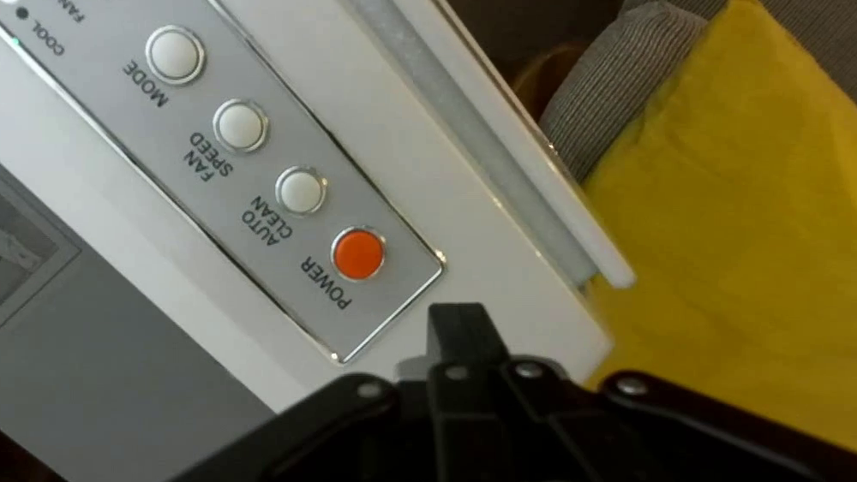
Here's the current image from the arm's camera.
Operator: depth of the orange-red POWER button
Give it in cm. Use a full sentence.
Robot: The orange-red POWER button is at a depth of 19 centimetres.
